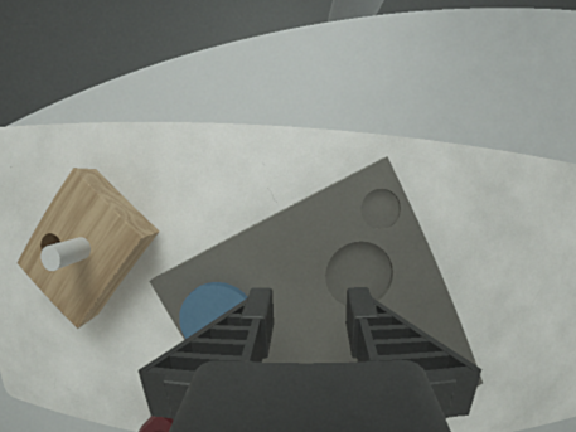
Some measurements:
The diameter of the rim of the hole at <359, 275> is 4 centimetres.
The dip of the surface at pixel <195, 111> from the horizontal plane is 0 degrees.
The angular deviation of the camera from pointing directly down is 5 degrees.
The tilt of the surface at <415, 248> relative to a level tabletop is 0 degrees.
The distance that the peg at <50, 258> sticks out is 3 centimetres.
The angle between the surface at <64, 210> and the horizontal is 0 degrees.
